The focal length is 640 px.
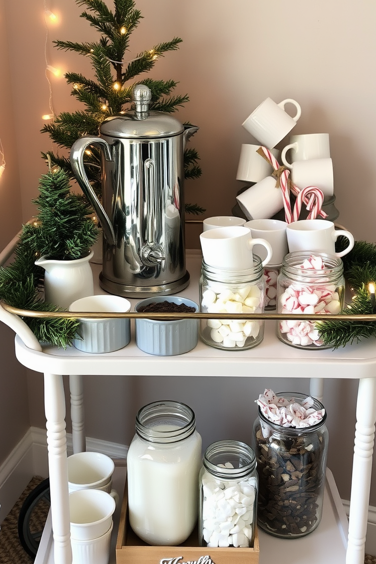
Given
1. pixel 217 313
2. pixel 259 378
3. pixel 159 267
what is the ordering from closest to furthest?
1. pixel 217 313
2. pixel 159 267
3. pixel 259 378

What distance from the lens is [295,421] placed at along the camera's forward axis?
1.14 metres

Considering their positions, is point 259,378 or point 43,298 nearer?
point 43,298

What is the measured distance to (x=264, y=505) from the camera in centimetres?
121

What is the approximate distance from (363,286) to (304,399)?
12.8 inches

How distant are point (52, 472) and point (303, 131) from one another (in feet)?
2.58

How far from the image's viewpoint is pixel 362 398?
0.95 metres

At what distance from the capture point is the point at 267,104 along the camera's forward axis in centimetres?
118

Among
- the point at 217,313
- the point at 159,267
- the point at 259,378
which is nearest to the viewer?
the point at 217,313

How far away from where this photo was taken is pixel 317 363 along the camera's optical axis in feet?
3.02

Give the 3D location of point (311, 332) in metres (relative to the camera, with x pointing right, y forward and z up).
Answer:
(0.18, 0.95, -0.07)

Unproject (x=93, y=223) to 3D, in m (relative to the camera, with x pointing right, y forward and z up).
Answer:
(-0.15, 1.03, 0.09)

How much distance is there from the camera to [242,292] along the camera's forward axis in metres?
0.96

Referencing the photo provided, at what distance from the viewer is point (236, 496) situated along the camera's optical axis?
3.55 ft

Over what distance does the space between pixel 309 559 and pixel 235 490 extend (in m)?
0.22

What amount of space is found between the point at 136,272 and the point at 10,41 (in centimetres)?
65

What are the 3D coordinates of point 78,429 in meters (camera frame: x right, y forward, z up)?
(-0.24, 1.42, -0.32)

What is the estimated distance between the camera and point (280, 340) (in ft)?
3.25

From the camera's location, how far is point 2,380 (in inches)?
59.8

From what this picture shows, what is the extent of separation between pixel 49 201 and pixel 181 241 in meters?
0.26

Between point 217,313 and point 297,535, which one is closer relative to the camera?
point 217,313

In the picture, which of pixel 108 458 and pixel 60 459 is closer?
pixel 60 459

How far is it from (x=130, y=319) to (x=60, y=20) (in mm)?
700
